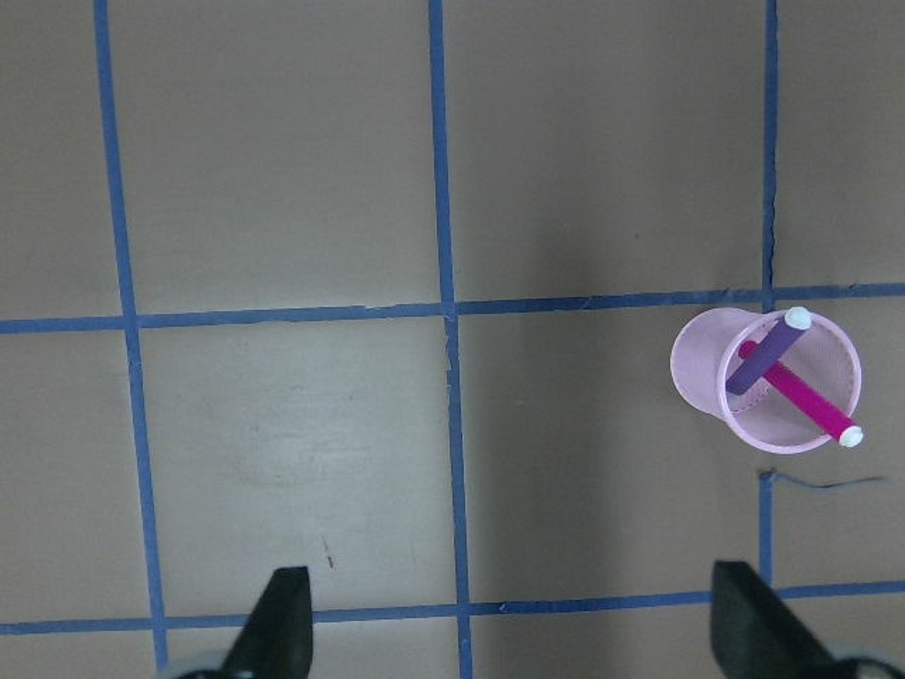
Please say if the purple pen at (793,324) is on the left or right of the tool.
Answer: Right
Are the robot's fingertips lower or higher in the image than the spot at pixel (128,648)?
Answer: Higher
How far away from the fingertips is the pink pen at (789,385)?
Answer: Approximately 33.6 cm
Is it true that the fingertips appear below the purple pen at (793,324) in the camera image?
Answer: Yes
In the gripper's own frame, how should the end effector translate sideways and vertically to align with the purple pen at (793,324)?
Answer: Right 18.2 cm and up 4.2 cm
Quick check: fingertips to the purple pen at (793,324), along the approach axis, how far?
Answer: Approximately 22.8 cm
